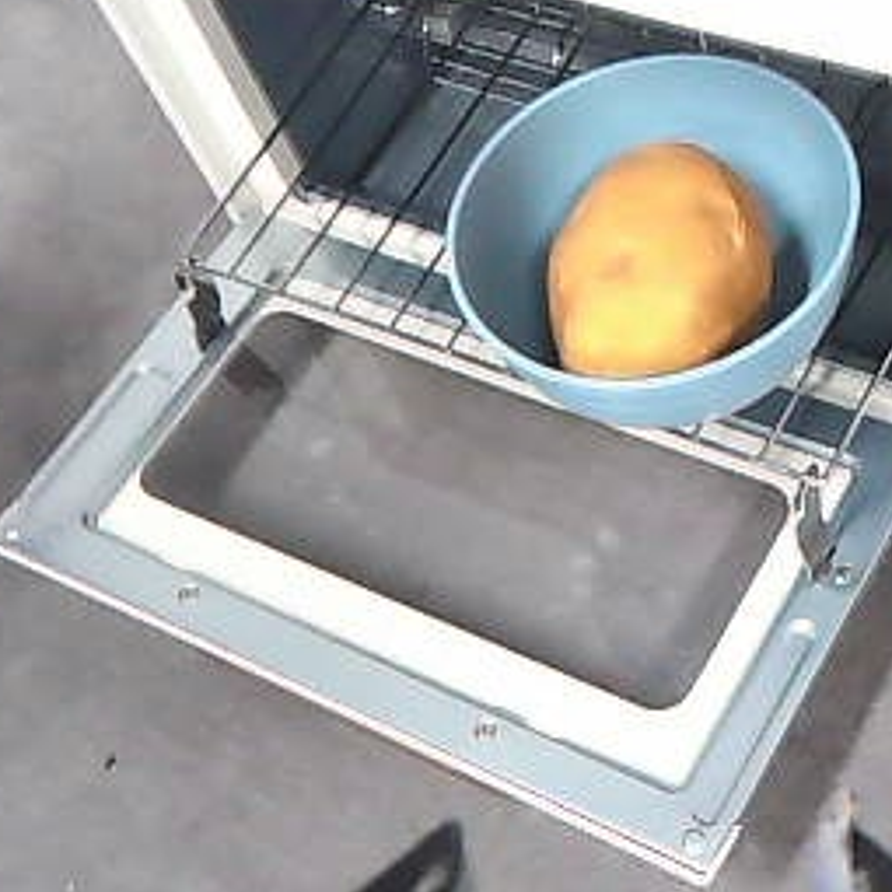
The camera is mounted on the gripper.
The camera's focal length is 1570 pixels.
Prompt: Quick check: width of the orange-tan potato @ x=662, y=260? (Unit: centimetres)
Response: 6.9 cm

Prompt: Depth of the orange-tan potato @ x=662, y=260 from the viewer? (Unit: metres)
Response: 0.454 m

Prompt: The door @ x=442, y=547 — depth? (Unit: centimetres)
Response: 57.3 cm

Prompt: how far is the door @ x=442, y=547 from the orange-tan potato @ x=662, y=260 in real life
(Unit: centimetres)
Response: 16.5 cm

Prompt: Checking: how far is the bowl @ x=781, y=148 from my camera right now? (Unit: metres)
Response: 0.465 m

